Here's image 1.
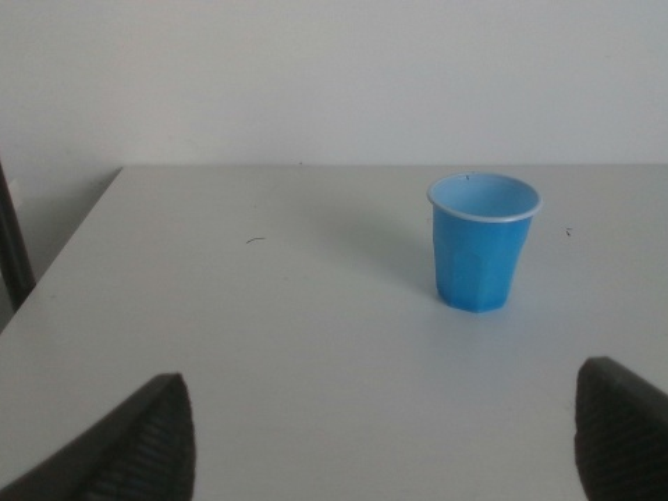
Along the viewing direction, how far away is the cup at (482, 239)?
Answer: 14.9 in, roughly.
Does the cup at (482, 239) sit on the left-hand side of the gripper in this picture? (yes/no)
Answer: No
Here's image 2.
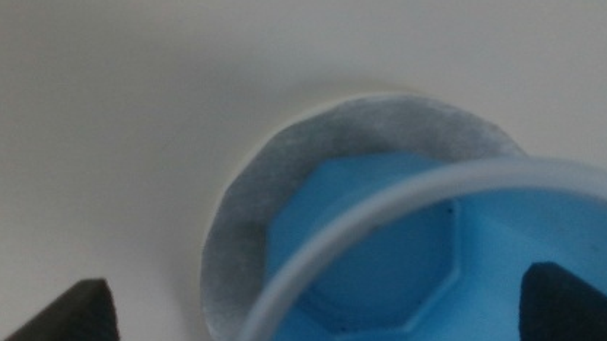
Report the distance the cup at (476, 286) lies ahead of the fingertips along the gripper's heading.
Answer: The cup at (476, 286): 1.5 in.
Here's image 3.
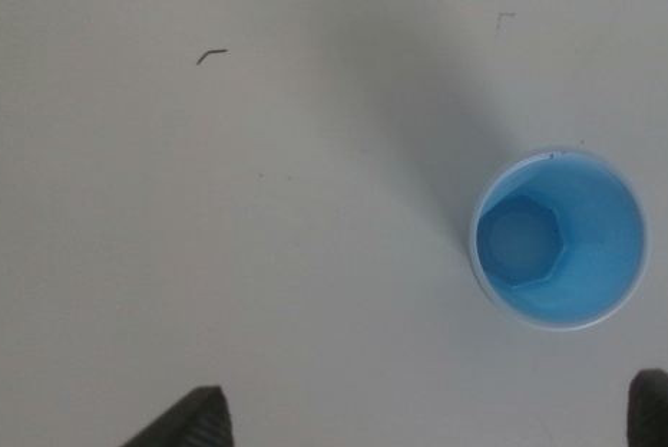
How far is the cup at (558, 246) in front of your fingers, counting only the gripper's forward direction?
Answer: Around 7.8 in to go.
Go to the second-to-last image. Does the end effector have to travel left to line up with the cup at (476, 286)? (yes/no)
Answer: No
